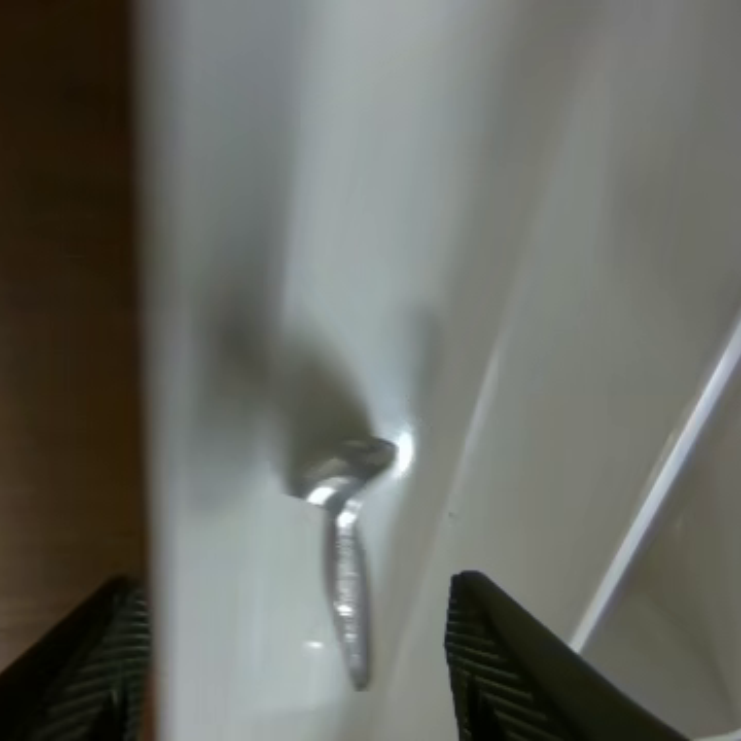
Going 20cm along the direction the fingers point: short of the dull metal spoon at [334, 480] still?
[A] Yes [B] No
[B]
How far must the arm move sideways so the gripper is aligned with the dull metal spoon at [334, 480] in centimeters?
Right by 0.9cm
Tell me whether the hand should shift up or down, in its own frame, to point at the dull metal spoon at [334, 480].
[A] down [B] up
[A]
